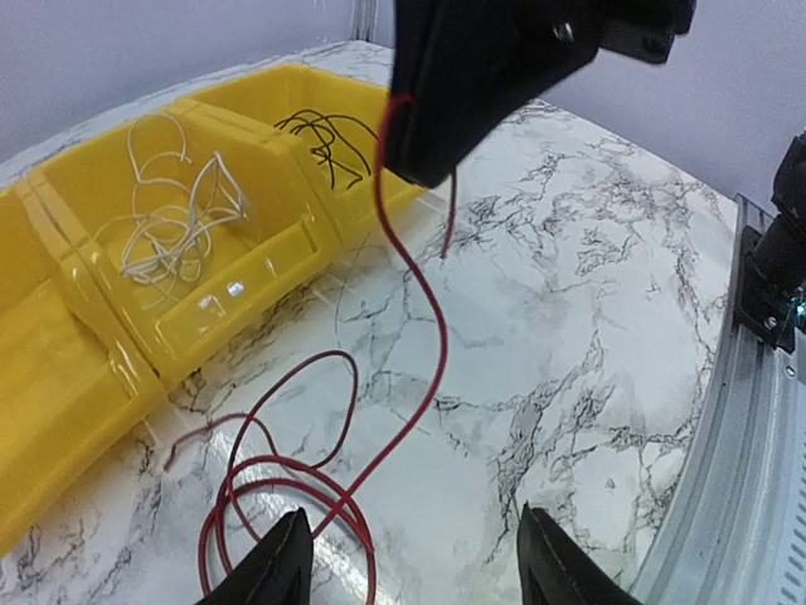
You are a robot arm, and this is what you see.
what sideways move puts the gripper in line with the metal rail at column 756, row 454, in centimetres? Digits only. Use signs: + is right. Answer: 22.1
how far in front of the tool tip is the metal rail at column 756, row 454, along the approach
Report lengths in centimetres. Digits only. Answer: 8.2
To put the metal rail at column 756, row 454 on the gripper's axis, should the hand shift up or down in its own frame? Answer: down
